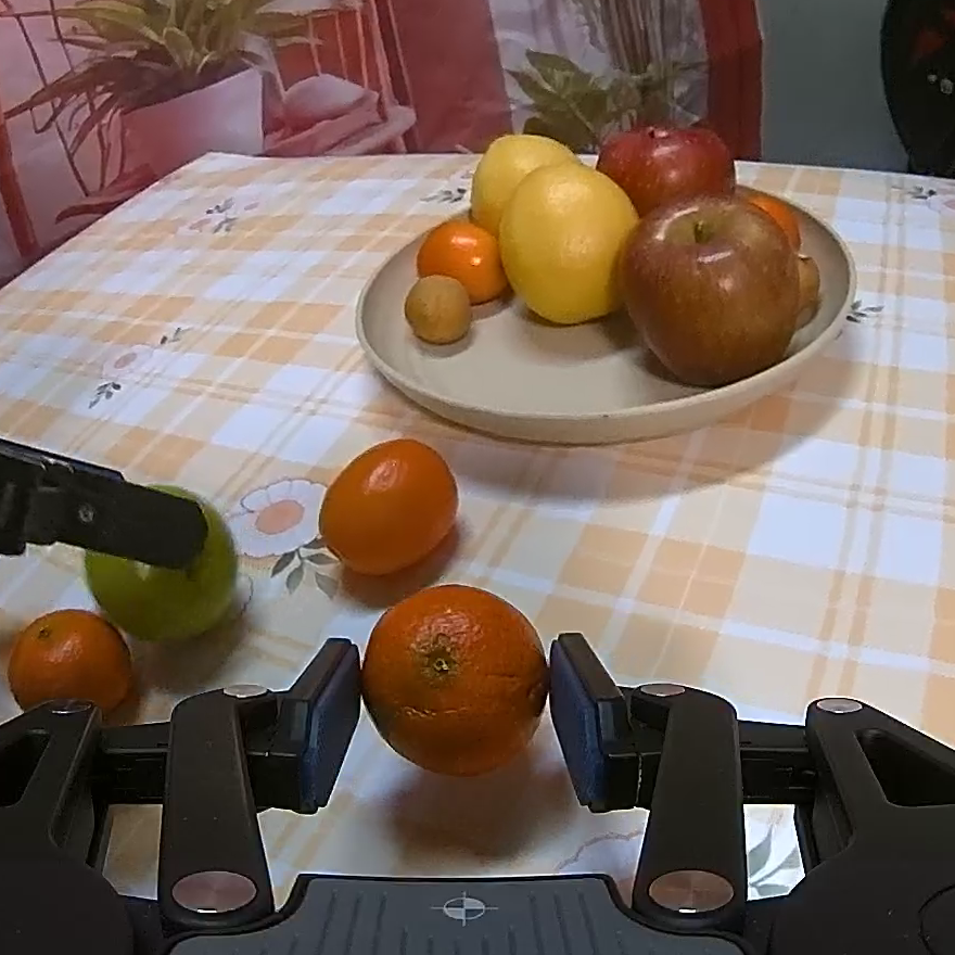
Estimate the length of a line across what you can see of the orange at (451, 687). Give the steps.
True size ≈ 3.3 cm
Edge pixels: (431, 771), (476, 588)
Size in pixels = √((476 − 431)² + (771 − 588)²) = 188 px
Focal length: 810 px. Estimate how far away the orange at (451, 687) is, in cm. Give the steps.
Depth = focal length × true size ÷ size in pixels = 810 × 3.3 ÷ 188 = 14.2 cm
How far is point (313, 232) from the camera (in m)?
0.47
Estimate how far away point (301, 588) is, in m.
0.24
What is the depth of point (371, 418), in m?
0.31
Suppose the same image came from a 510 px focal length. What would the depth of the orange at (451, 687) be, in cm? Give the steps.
Depth = focal length × true size ÷ size in pixels = 510 × 3.3 ÷ 188 = 9.0 cm
